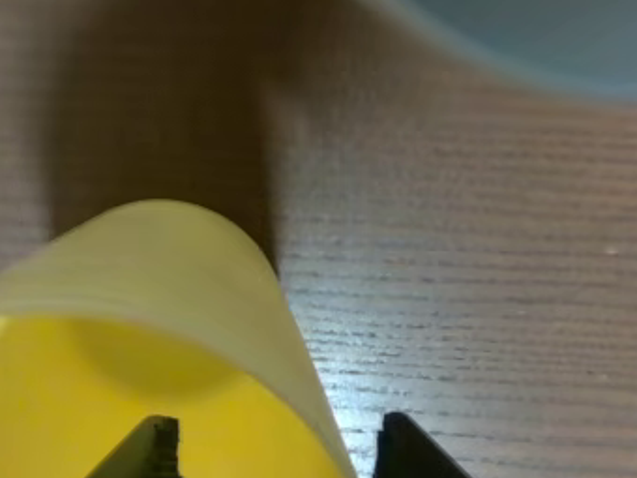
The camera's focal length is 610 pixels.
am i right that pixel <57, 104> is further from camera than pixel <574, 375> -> No.
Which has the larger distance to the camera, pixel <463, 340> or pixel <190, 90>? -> Pixel <463, 340> is farther.
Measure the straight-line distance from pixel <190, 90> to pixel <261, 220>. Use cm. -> I get 3.6 cm.
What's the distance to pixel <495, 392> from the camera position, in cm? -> It's 17.4 cm away.
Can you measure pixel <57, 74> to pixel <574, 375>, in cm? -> 15.6 cm or so.
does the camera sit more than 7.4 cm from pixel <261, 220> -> Yes.
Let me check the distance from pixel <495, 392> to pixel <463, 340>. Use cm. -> 2.0 cm
